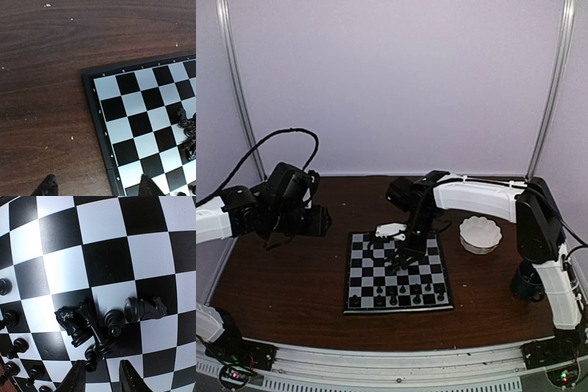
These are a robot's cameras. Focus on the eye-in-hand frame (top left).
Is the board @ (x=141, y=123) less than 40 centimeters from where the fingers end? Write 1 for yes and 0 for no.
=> 1
